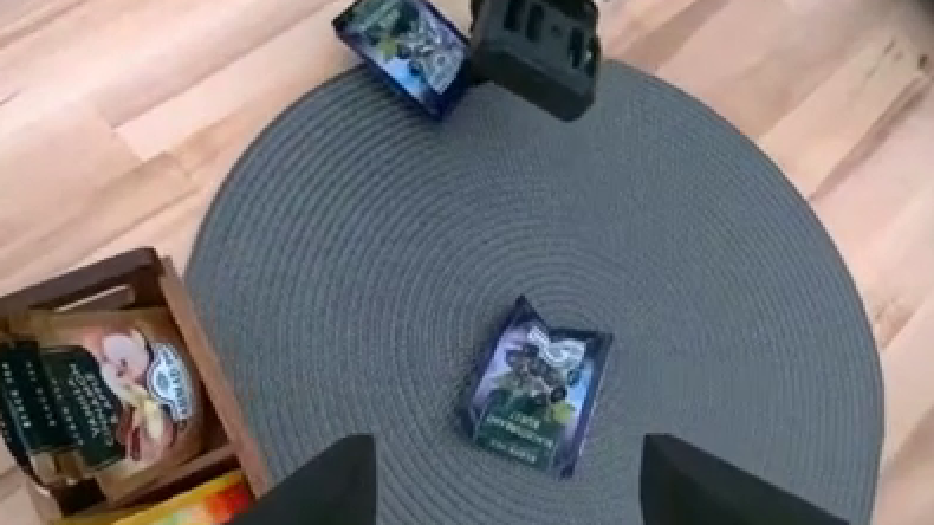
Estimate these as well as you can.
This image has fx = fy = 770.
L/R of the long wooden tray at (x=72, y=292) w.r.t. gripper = Left.
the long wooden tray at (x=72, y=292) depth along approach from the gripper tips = 7 in.
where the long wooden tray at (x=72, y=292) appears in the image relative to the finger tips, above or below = Above.
